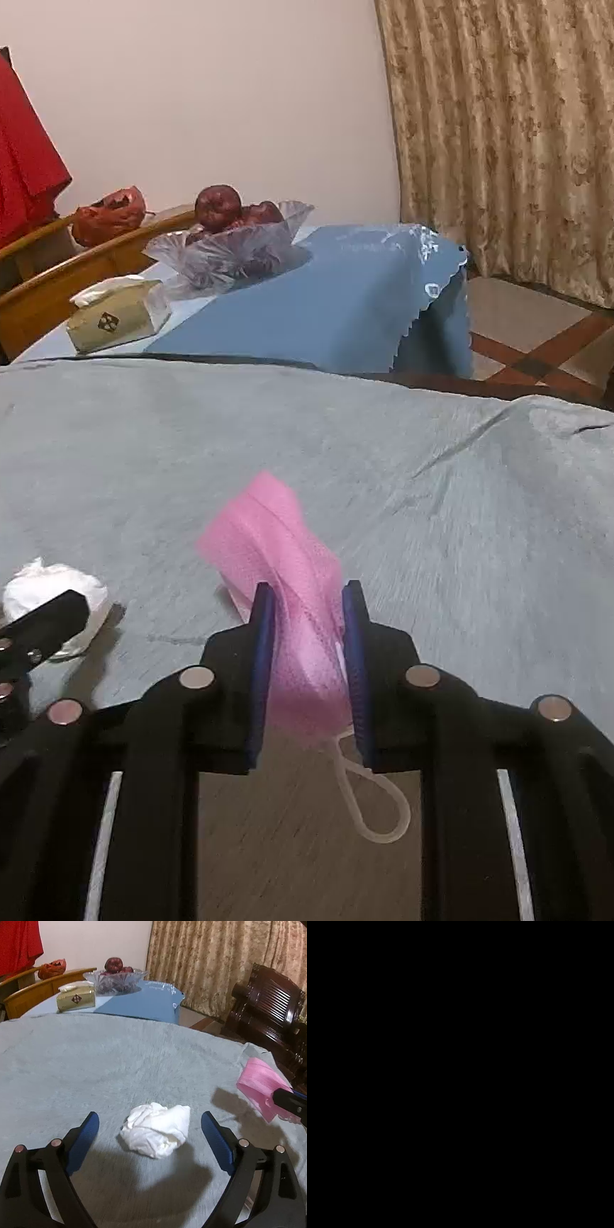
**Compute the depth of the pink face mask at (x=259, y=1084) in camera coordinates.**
approximately 12.3 cm

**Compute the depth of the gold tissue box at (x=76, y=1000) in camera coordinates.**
approximately 32.7 cm

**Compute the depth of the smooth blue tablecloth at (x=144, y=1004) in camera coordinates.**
approximately 41.3 cm

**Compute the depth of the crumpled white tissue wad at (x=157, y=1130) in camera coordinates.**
approximately 10.1 cm

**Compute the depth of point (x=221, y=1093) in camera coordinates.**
approximately 18.4 cm

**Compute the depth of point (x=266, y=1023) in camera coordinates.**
approximately 113.5 cm

